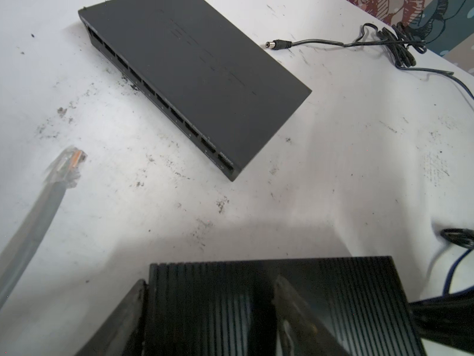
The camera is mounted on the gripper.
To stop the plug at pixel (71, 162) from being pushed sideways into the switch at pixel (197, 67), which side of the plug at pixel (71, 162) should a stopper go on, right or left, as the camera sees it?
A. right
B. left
A.
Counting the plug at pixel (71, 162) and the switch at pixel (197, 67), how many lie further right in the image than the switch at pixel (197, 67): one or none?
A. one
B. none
B.
